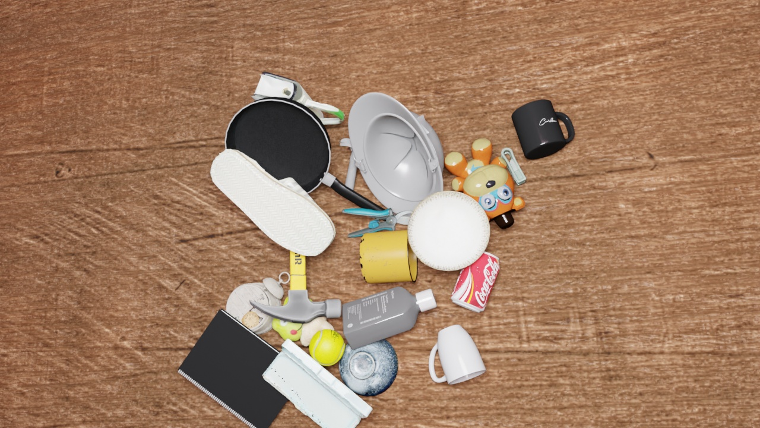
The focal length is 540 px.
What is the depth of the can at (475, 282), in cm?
99.9
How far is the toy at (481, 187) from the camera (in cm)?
102.8
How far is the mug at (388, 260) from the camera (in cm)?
103.5
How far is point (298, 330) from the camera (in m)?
1.036
